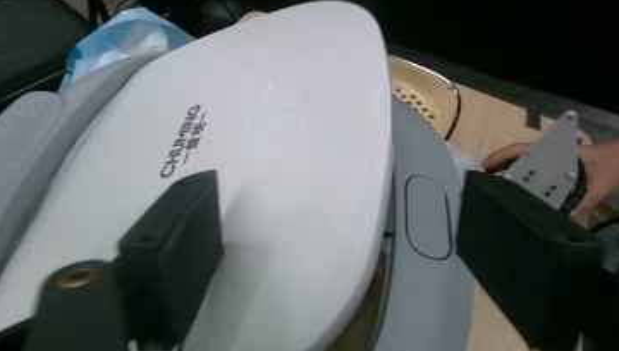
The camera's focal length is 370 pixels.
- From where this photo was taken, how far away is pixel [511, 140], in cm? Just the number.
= 55.6
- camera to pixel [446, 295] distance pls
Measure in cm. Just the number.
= 14.8
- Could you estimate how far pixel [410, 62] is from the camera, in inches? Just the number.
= 16.7
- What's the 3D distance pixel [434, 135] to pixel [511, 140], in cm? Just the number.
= 42.7
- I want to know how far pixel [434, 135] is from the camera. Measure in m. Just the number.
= 0.200
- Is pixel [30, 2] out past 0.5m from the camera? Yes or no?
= yes
